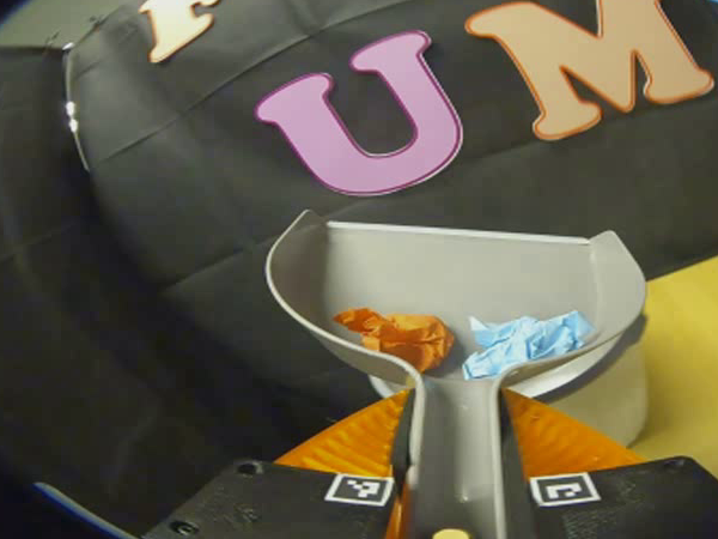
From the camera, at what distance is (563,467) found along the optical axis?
7.4cm

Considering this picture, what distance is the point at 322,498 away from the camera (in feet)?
0.224

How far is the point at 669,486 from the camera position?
4.8 centimetres

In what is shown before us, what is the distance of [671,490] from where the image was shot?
47 mm

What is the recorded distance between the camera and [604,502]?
0.169ft

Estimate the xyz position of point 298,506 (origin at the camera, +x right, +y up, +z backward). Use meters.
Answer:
(-0.017, -0.055, -0.066)

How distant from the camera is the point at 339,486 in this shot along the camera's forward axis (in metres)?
0.073

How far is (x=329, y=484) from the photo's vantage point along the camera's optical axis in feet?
0.242

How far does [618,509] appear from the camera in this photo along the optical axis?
48mm
